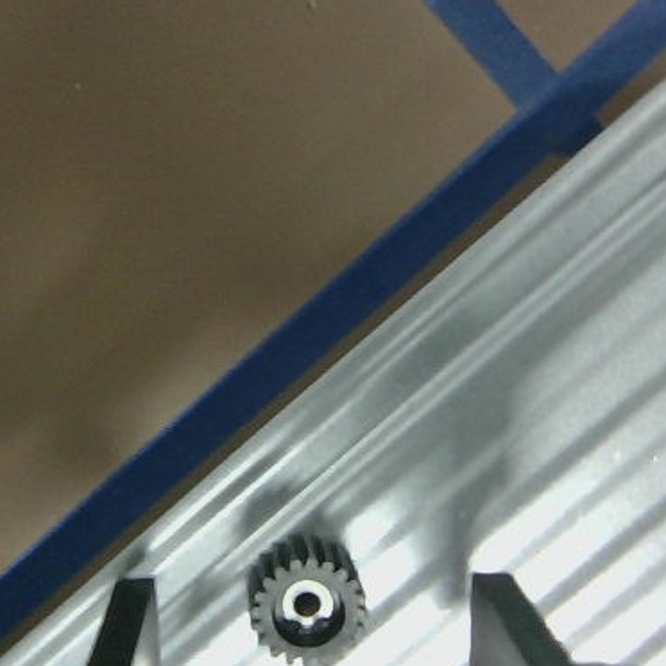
How far to the left or right of where the gripper is pointing is the gear, in centimeters?
Answer: Left by 0.2 centimetres
